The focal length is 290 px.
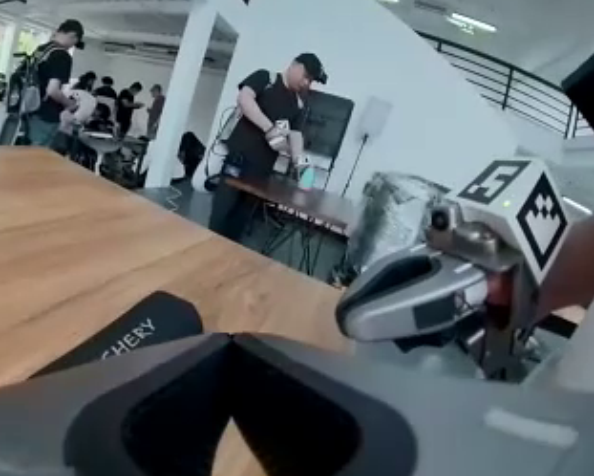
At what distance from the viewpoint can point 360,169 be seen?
3.382 metres

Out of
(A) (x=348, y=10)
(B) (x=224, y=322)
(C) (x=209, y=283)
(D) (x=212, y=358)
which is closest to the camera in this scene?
(D) (x=212, y=358)

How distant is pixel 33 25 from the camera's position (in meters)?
2.694

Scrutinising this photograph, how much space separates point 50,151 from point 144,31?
461.3 cm

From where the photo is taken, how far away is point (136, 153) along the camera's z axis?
9.601ft

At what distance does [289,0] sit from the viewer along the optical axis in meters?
3.003

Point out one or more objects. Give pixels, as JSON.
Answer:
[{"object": "case", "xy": [121, 333]}]

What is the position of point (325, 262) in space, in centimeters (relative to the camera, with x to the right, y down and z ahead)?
(26.9, 23.2, 279.8)

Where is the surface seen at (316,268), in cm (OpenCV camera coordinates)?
(17.1, 27.1, 264.5)

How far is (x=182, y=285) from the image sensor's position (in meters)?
0.355

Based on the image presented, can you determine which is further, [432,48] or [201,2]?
[432,48]

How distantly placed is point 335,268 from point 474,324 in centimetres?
245.8

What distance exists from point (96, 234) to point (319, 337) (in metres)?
0.349

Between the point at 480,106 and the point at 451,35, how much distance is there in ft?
5.776

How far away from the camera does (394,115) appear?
10.456ft

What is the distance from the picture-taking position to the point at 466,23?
3.733m

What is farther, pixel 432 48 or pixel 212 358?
pixel 432 48

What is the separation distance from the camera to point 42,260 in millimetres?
261
